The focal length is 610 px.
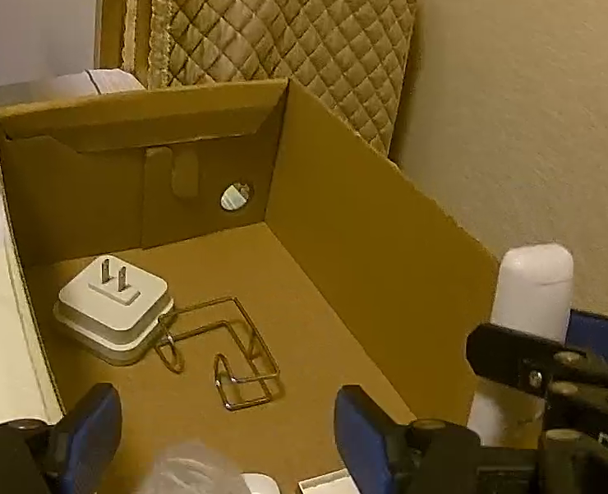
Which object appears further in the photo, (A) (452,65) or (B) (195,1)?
(A) (452,65)

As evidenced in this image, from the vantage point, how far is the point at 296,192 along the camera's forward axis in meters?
0.454

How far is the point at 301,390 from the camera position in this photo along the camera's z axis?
0.378m

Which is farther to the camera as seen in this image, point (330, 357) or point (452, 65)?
point (452, 65)

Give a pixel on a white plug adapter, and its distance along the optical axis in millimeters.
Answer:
[112,310], 358 millimeters

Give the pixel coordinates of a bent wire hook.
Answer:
(225, 354)

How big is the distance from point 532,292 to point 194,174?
0.927 feet

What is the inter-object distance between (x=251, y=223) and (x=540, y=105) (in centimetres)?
50.3

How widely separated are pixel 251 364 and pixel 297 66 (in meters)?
0.488

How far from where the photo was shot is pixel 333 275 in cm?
43.2

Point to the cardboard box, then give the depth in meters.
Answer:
[376,210], 0.375 meters

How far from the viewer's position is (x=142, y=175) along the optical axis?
408 mm

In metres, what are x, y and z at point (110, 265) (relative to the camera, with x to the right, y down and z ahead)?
(-0.125, 0.012, 0.383)

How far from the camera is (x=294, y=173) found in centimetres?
44.9

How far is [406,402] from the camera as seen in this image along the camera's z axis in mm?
383

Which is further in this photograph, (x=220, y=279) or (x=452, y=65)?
(x=452, y=65)

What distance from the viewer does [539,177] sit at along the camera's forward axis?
2.693 feet

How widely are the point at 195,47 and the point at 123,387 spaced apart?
1.463 feet

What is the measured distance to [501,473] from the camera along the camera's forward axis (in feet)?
0.308

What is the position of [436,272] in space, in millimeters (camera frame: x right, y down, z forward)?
(74, 14, 337)
